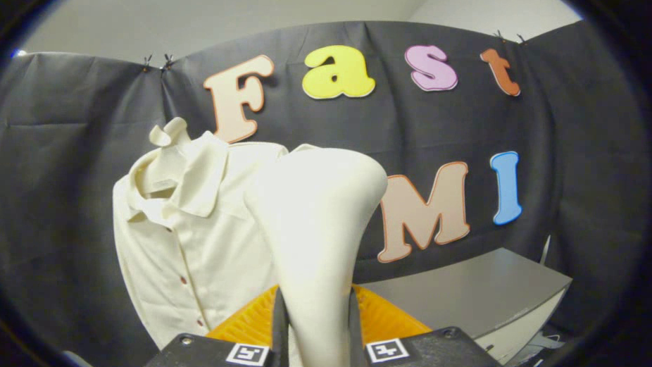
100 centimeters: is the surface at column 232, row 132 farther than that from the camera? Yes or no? No
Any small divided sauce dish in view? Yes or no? No
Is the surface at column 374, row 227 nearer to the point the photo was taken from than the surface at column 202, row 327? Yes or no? No
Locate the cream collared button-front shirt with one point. column 185, row 243
